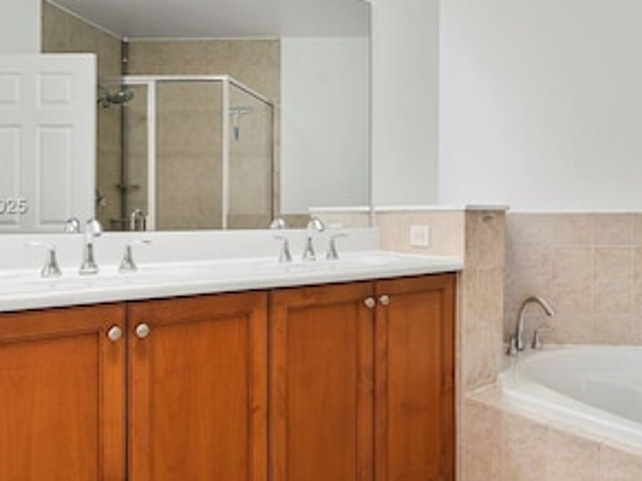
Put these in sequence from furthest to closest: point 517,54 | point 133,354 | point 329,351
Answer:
point 517,54
point 329,351
point 133,354

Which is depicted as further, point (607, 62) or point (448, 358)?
point (607, 62)

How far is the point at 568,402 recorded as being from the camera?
2.05m

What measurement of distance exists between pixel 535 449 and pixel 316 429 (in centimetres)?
67

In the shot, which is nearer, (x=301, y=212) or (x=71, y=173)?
(x=71, y=173)

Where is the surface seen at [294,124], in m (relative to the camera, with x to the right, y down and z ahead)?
(-0.08, -0.44, 2.53)

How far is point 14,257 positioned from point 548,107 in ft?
6.90

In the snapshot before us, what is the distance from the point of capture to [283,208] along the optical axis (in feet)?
8.22

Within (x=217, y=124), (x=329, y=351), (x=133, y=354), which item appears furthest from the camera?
(x=217, y=124)

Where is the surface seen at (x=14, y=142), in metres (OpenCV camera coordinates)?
(-0.80, -0.27, 1.97)

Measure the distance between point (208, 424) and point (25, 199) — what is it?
2.63ft

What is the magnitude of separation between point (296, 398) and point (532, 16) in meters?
1.99

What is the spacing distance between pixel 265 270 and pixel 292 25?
3.39 feet

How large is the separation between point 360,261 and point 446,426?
640 mm

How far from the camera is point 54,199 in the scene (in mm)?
2034

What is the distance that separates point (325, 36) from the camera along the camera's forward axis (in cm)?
259

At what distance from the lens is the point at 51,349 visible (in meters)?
1.52

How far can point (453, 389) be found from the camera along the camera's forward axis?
2274mm

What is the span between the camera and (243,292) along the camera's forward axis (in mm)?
1778

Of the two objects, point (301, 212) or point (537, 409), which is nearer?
point (537, 409)

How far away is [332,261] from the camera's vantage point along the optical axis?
94.3 inches

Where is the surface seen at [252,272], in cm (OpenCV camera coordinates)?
(-17, 9, 194)

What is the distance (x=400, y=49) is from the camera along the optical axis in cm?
281
